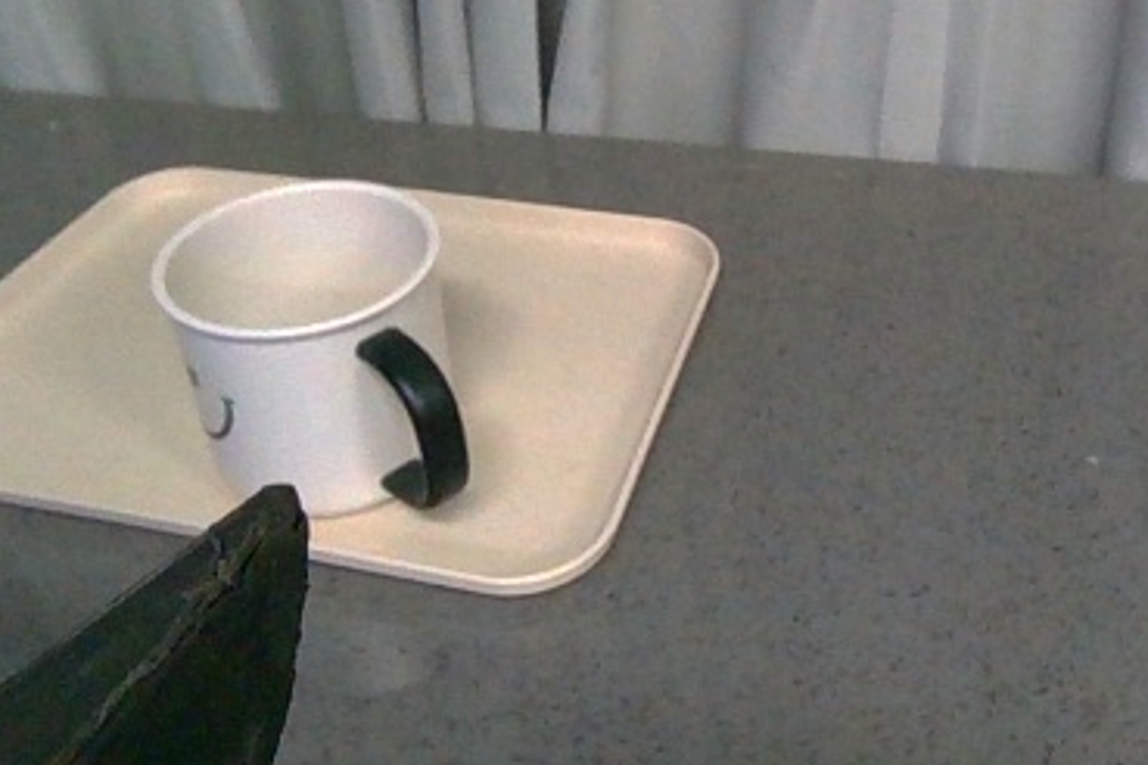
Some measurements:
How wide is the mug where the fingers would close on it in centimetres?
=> 8
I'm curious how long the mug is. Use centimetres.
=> 12
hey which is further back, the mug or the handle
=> mug
